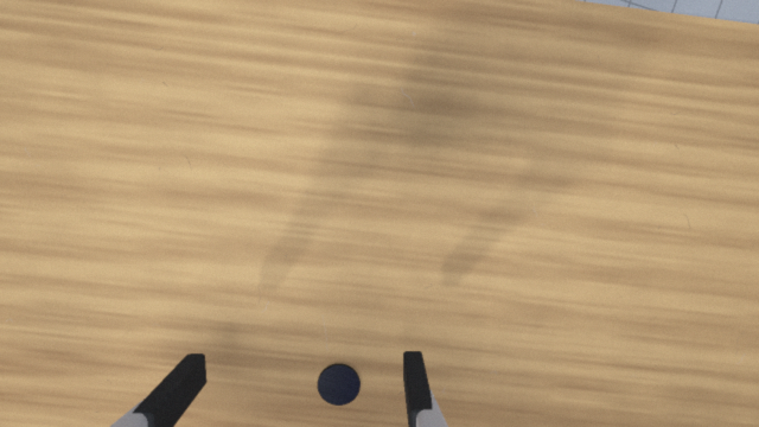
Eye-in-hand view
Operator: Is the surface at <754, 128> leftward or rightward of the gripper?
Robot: right
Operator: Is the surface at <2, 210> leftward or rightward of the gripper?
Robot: left
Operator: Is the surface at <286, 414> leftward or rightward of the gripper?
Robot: left
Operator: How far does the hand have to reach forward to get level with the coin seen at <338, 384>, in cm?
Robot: ~3.8 cm
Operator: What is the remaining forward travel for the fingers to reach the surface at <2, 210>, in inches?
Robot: ~1.5 in
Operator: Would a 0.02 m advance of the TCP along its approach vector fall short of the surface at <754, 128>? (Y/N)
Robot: Y
